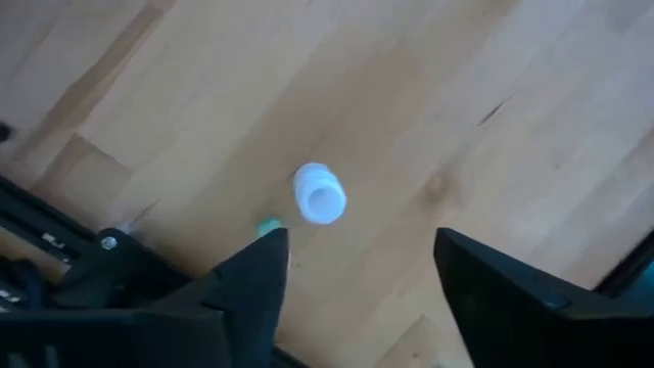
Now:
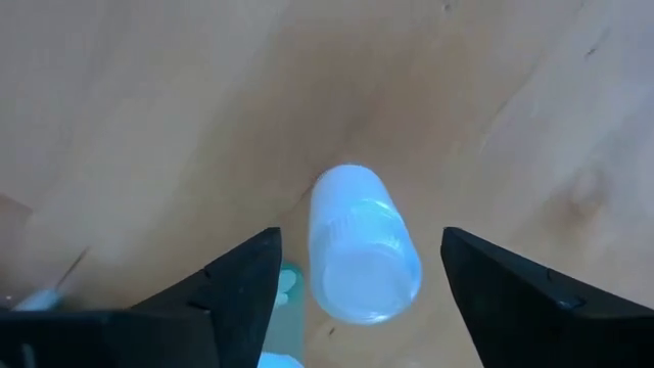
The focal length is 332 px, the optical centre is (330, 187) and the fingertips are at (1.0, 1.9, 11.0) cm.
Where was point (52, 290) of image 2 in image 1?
[130, 224]
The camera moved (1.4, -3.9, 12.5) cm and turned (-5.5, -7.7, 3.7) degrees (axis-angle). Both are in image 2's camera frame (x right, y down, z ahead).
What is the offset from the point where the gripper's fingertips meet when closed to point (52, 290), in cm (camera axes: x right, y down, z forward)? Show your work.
Match in image 1: (130, 224)
Lens distortion: small
With the camera's turn undone = (130, 224) rotated by (5.5, 7.7, -3.7) degrees = (189, 201)
Disparity in x = 189 - 52 = 137 px
Pixels from centre = 189 - 330 = -141 px
Depth = (focal length * move right - pixels from centre * move ahead) / disparity = (332 * 1.4 - (-141) * 12.5) / 137 = (464.8 - (-1762.5)) / 137 = 2227.3 / 137 = 16.3 cm
Right of the camera ≈ -13.8 cm
Down from the camera ≈ 5.1 cm
From the fingertips = (right, down, depth) - fingertips = (-13.8, 5.1, 16.3) - (1.0, 1.9, 11.0) = (-14.8, 3.2, 5.3) cm
Between the fingers? no
